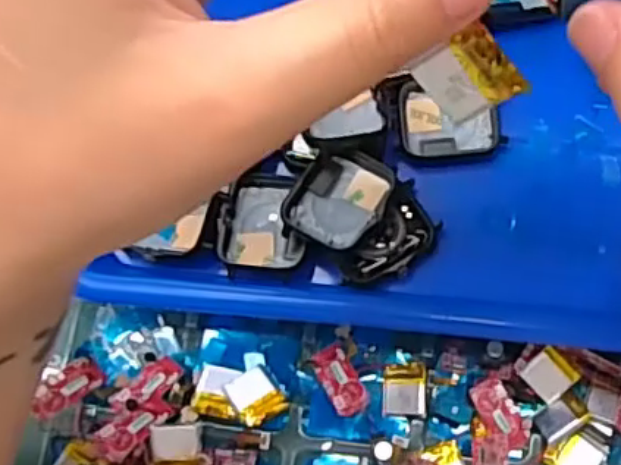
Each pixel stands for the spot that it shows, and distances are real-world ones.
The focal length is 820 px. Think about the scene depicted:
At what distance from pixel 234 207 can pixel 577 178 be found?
0.473ft

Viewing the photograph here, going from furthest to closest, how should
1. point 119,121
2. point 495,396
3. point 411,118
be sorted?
point 411,118 → point 495,396 → point 119,121

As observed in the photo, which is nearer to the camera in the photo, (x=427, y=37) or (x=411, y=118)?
(x=427, y=37)

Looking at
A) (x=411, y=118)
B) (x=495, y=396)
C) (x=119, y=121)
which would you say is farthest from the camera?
(x=411, y=118)

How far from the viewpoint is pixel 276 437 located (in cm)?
33.2

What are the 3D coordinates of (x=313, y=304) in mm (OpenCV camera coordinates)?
(2, 30, 341)

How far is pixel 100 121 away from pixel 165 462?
213mm

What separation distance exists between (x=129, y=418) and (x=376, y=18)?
0.23 m

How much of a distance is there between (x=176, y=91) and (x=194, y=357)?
223 millimetres

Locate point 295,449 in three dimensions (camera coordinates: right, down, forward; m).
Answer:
(-0.005, 0.087, 0.330)

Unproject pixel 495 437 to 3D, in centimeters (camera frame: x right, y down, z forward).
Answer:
(7.3, 8.1, 31.4)

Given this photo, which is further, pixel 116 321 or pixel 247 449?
pixel 116 321

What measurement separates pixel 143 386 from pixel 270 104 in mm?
224

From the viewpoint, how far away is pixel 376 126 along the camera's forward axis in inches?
13.17

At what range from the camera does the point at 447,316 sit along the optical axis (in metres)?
0.34

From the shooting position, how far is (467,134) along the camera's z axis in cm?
34.8

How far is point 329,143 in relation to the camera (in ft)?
1.10

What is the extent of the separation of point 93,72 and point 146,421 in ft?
0.71

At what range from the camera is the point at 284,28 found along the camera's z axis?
0.14 meters

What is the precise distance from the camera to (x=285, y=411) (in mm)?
334

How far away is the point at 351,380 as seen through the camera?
33.5 centimetres

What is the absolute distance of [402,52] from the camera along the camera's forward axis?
148 mm
